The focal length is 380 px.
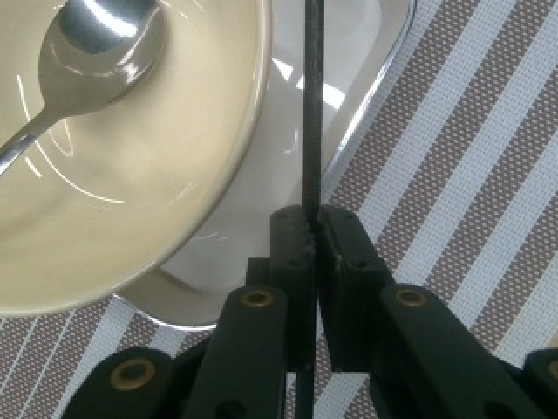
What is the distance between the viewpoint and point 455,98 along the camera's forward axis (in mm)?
138

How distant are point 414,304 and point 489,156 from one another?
94 millimetres

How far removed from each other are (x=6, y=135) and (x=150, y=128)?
48 mm

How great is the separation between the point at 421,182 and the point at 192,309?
0.315ft

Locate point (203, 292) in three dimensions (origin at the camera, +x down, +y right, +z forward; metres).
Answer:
(0.032, -0.029, 0.147)

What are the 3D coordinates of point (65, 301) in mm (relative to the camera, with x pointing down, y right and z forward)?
(20, -46, 81)

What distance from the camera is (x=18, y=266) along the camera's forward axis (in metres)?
0.100

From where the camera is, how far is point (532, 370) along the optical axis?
0.180 ft

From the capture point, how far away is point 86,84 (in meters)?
0.122

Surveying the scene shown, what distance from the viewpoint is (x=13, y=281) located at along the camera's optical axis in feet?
0.301

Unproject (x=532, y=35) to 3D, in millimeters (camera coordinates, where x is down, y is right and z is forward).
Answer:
(-62, 90, 135)

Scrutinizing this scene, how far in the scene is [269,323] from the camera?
6.3cm

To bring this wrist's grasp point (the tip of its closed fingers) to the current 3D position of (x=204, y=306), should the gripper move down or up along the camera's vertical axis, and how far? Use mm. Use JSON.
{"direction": "down", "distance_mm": 29}

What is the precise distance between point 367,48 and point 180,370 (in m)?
0.125

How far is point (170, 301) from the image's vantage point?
0.456ft

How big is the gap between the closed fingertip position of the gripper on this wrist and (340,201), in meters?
0.036

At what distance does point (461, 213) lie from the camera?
0.139m

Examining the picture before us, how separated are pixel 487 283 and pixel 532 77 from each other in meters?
0.076

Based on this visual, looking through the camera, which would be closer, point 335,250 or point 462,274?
point 335,250

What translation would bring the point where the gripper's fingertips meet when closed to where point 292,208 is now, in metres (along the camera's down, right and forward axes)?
(-0.007, -0.004, -0.004)

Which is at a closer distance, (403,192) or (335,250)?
(335,250)

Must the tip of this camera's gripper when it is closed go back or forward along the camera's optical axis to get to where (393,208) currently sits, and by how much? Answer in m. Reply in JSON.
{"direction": "forward", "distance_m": 0.029}

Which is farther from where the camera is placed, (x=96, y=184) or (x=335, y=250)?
(x=96, y=184)

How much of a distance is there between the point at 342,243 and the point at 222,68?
0.080 m

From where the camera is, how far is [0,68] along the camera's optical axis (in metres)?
0.127
